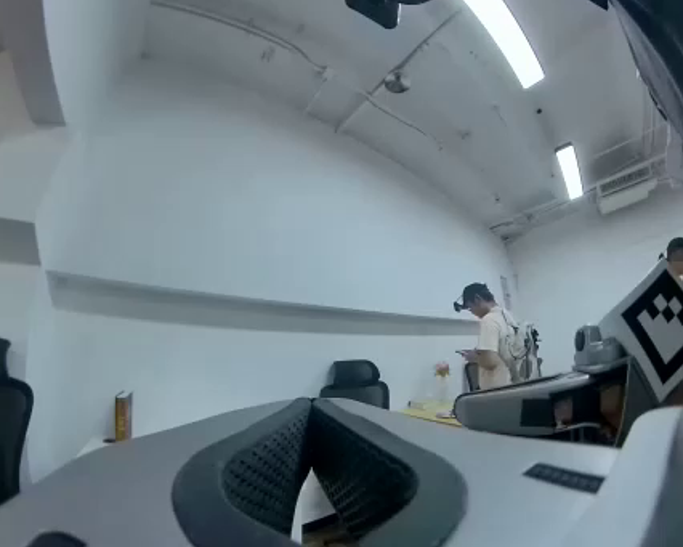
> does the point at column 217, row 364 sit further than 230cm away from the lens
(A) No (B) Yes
A
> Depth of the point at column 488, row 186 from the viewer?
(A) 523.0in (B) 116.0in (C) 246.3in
B
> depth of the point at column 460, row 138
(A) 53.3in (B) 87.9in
B
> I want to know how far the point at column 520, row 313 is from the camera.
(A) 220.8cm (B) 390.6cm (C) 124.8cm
B
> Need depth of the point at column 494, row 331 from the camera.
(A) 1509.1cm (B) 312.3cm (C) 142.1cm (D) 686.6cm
C
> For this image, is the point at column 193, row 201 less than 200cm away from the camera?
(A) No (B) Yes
B
